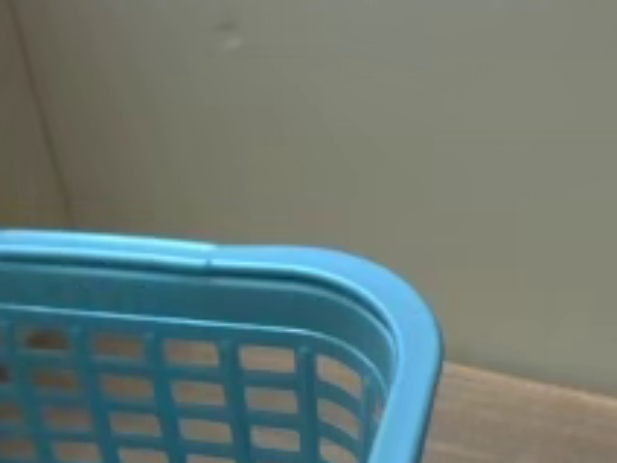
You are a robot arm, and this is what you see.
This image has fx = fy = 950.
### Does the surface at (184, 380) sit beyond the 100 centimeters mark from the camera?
no

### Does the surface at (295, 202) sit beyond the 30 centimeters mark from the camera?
yes

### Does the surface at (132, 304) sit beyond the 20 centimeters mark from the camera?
yes

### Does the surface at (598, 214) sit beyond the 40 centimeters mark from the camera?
yes

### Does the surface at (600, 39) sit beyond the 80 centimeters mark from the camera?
no

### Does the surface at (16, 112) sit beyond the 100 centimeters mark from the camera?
no

